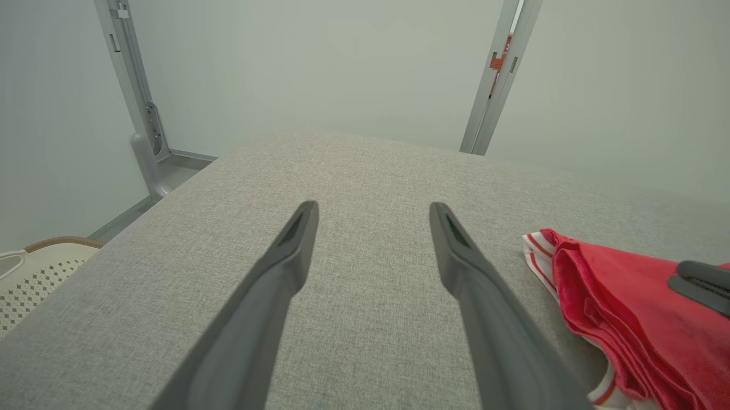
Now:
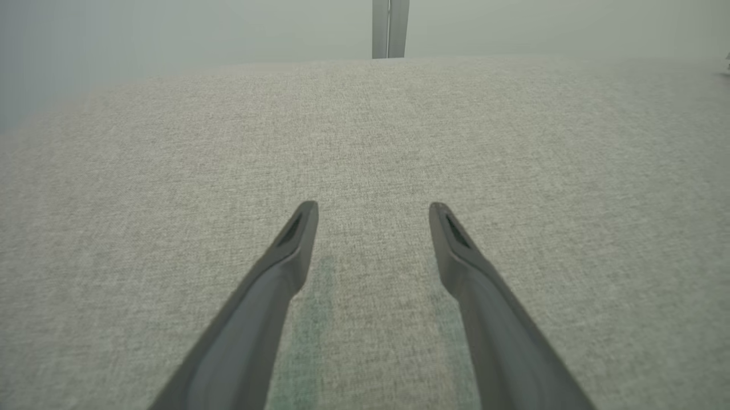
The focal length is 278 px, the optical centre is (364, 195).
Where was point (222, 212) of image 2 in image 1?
[391, 221]
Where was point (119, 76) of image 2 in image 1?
[279, 116]
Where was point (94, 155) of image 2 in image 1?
[318, 175]
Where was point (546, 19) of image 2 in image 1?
[617, 146]
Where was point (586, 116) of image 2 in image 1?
[610, 227]
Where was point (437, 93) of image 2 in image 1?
[512, 189]
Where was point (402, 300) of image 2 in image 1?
hidden
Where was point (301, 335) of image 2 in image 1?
[431, 280]
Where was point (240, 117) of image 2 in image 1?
[394, 175]
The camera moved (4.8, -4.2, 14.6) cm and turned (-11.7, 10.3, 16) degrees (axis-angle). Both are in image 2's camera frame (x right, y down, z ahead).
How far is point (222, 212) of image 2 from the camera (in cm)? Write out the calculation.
In image 1: (391, 221)
Lens distortion: small
Corrected for the turn = (391, 221) rotated by (11.7, -10.3, -16) degrees = (340, 163)
Disparity in x = 340 - 222 = 118 px
Pixels from centre = 340 - 364 = -24 px
Depth = (focal length * move right - pixels from centre * move ahead) / disparity = (278 * 4.8 - (-24) * 14.6) / 118 = (1334.4 - (-350.4)) / 118 = 1684.8 / 118 = 14.3 cm
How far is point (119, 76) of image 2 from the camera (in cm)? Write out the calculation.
In image 1: (279, 116)
Lens distortion: too large to triangulate
Depth by eye ~ 55.8 cm
